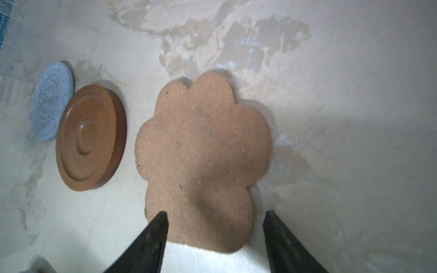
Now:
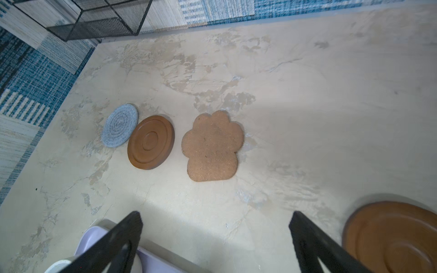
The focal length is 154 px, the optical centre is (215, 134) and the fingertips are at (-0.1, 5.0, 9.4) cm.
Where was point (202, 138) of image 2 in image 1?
[174, 141]
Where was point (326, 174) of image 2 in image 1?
out of view
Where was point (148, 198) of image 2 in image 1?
[91, 243]
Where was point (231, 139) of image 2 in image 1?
[239, 151]
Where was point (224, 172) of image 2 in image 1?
[221, 235]
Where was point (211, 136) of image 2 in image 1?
[192, 138]
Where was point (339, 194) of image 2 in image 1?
out of view
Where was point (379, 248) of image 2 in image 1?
out of view
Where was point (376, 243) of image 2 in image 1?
out of view
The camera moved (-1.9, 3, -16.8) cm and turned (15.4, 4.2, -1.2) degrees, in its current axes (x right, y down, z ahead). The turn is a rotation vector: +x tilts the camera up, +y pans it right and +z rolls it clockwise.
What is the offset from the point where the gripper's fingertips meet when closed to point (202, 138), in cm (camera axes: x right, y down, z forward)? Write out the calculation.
Match in image 1: (174, 141)
Lens distortion: small
Corrected for the turn = (174, 141) rotated by (-15.4, -4.2, 1.2) degrees = (159, 184)
Parallax in y = 184 - 138 = 46 px
Pixels from centre = 184 - 134 = 50 px
Depth = (focal length * move down - pixels from centre * move ahead) / parallax = (154 * 3 - 50 * (-16.8)) / 46 = (462 - (-840)) / 46 = 1302 / 46 = 28.3 cm
Right of the camera = (x - centre x) * depth / focal length = (202 - 215) * 28.3 / 154 = -2.4 cm
Down from the camera = (y - centre y) * depth / focal length = (138 - 134) * 28.3 / 154 = 0.7 cm
From the fingertips = (right, down, depth) - fingertips = (-2.4, 0.7, 28.3) - (-0.1, 5.0, 9.4) = (-2.3, -4.3, 18.9) cm
Between the fingers? no
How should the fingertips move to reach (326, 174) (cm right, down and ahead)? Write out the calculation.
Match in image 1: out of view, so can't triangulate
Estimated depth ~ 20.9 cm
Right of the camera ~ 15.0 cm
Down from the camera ~ 5.1 cm
From the fingertips = (right, down, depth) - fingertips = (15.0, 5.1, 20.9) - (-0.1, 5.0, 9.4) = (15.1, 0.1, 11.5) cm
Between the fingers? no
